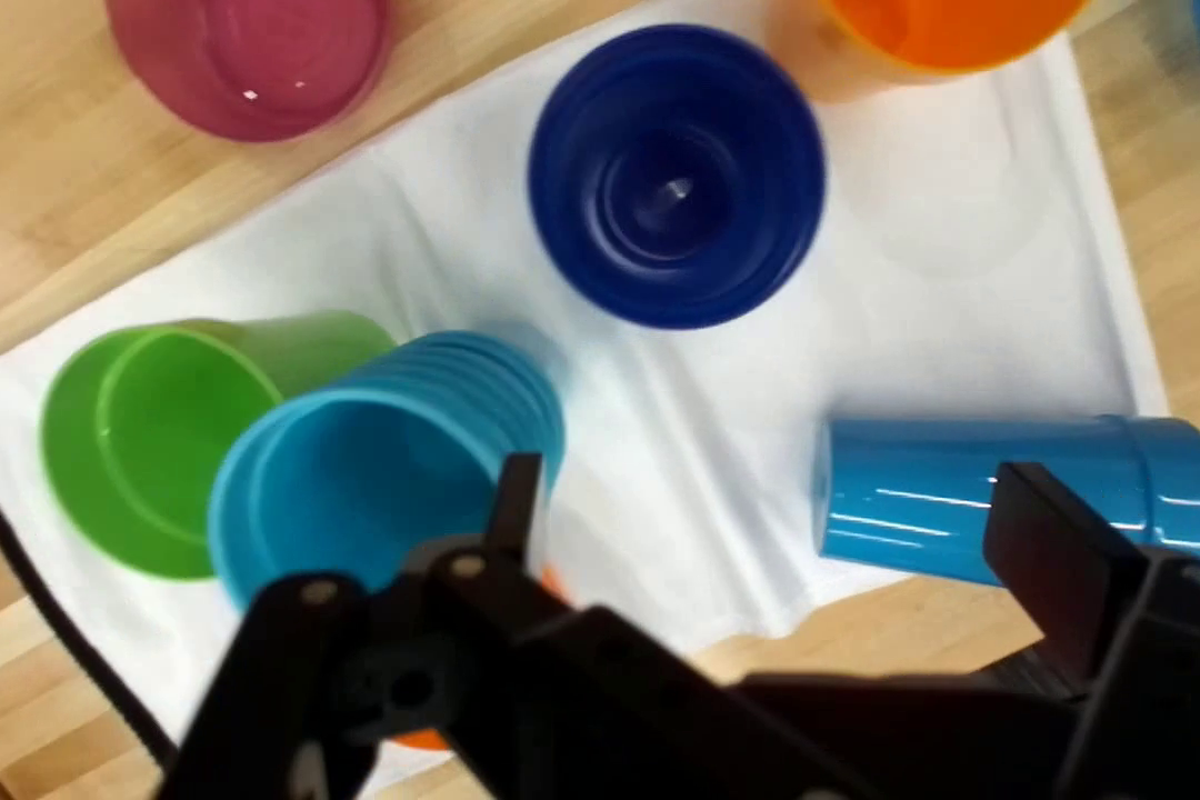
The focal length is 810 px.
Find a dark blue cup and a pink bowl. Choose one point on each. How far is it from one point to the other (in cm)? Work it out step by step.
Dark blue cup: at (679, 151), depth ≈ 37.5 cm
Pink bowl: at (259, 68), depth ≈ 38.7 cm
Difference in the image plane ≈ 20.4 cm
Depth difference = 38.7 - 37.5 = 1.2 cm
Straight-line distance = √(difference in the image plane² + depth difference²) = √(20.4² + 1.2²) = 20.4 cm
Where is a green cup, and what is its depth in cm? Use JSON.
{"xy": [170, 385], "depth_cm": 31.3}
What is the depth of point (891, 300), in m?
0.397
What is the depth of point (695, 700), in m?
0.082
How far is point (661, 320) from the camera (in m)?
0.255
